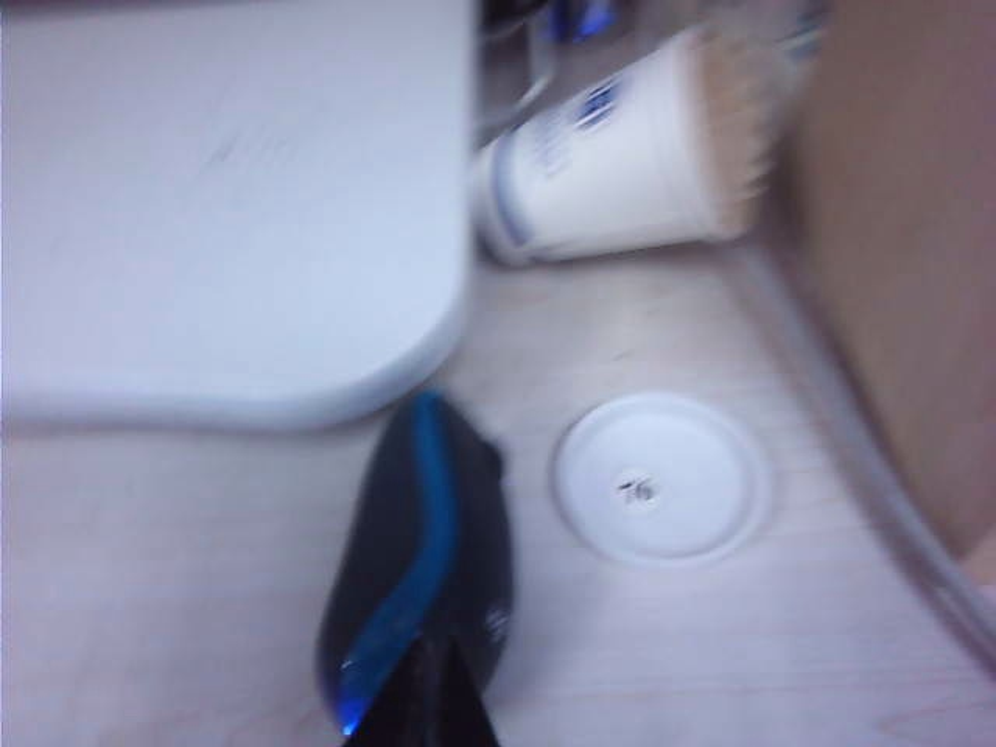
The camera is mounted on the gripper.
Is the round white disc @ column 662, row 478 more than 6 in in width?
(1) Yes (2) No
(2)
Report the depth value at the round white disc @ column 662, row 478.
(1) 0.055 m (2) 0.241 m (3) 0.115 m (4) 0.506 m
(2)
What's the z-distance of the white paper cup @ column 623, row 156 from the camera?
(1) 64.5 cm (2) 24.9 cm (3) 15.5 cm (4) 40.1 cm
(2)
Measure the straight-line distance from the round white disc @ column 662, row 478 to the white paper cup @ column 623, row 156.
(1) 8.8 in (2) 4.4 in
(2)
